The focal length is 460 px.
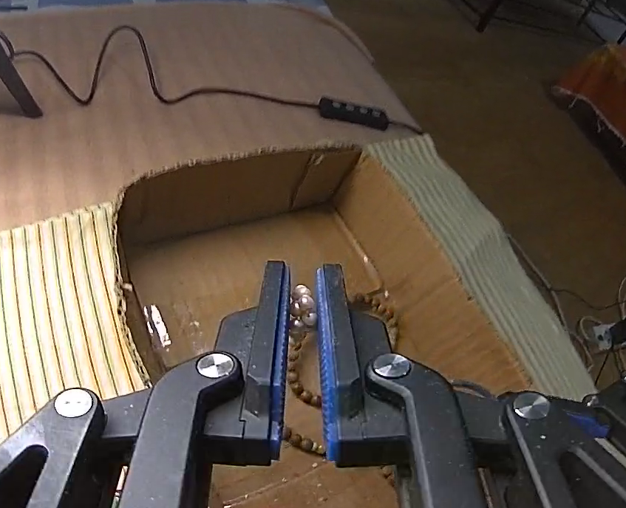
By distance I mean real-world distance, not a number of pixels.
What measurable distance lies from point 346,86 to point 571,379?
14.12 inches

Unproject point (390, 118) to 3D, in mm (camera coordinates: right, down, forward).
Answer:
(79, -135, 441)

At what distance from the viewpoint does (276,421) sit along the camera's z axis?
0.079 metres

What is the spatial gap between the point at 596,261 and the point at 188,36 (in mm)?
1061

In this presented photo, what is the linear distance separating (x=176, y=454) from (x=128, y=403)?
0.062ft

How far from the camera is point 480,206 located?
0.401 m

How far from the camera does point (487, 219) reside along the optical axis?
396 millimetres

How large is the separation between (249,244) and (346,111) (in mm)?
180

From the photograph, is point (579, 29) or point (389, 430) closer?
point (389, 430)

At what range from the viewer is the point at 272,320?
0.328 ft

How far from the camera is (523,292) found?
37.0cm

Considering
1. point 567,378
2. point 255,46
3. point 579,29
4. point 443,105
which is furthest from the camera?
point 579,29

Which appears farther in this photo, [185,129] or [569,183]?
[569,183]

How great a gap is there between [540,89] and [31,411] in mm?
1694

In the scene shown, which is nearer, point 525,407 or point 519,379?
point 525,407

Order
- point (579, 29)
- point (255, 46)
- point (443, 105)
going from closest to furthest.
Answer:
1. point (255, 46)
2. point (443, 105)
3. point (579, 29)

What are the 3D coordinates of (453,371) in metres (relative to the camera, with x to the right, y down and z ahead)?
(0.088, 0.077, 0.275)

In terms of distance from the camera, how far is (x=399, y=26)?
1317mm

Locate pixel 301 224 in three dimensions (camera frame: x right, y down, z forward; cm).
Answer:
(-0.8, -2.1, 31.3)

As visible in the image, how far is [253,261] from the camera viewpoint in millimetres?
286

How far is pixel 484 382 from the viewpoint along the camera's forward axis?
0.258 meters

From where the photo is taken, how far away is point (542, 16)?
2013 mm

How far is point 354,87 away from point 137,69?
8.75 inches
